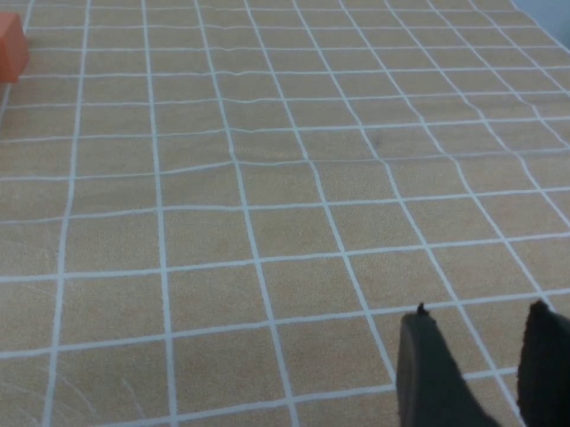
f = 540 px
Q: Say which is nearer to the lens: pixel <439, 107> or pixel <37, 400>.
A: Pixel <37, 400>.
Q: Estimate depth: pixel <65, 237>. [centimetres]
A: About 27.9 centimeters.
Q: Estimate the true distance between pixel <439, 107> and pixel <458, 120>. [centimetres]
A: About 2.1 centimeters.
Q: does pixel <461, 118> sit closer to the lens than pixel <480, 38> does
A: Yes.
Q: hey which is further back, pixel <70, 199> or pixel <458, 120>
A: Pixel <458, 120>.
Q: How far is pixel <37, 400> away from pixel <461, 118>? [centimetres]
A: About 34.0 centimeters.
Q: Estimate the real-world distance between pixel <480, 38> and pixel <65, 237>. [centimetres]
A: About 43.2 centimeters.
